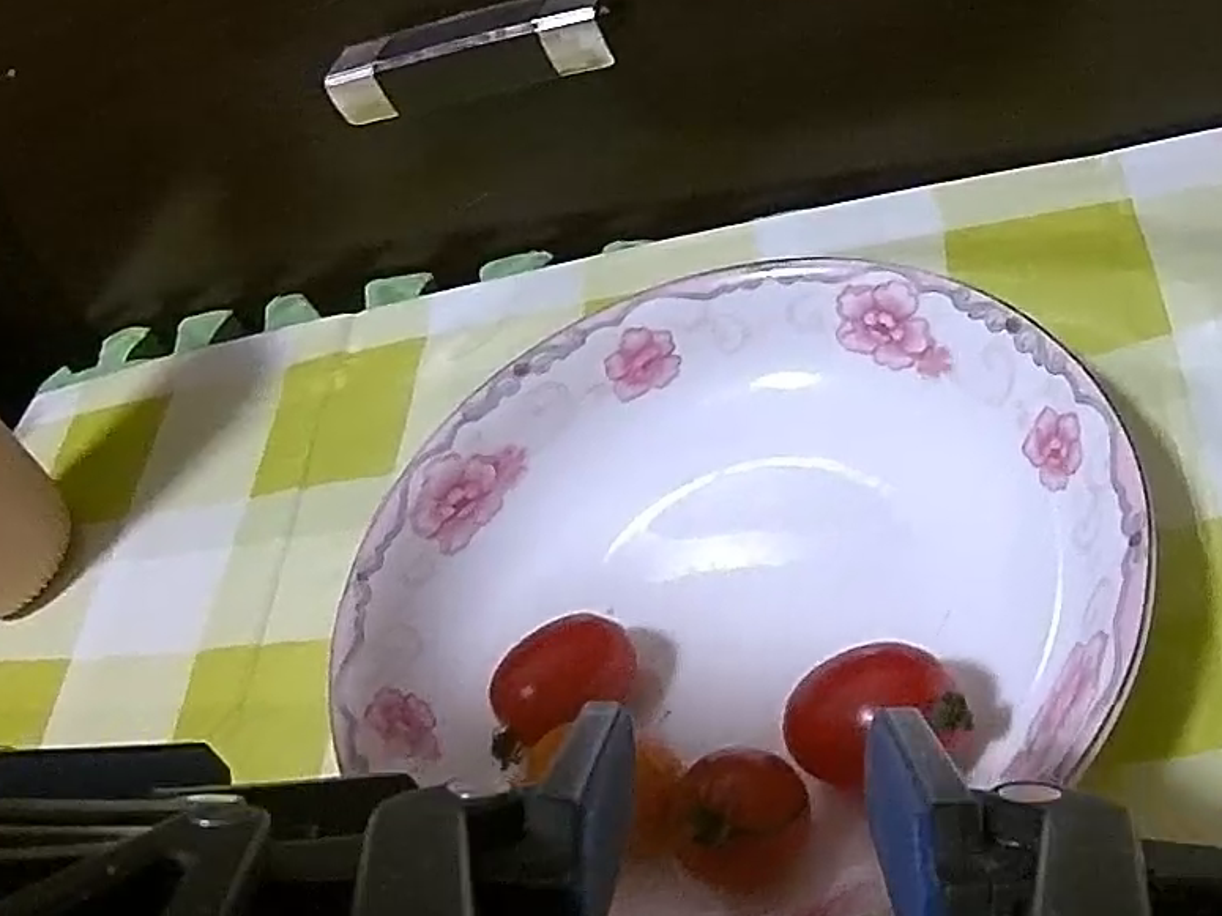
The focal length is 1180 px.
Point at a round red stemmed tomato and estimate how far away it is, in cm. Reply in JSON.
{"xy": [827, 722], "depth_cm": 21.9}
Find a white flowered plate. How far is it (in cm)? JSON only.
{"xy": [774, 467], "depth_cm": 29.1}
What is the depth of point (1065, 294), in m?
0.301
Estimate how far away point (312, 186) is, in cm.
37.7
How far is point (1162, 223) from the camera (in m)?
0.305
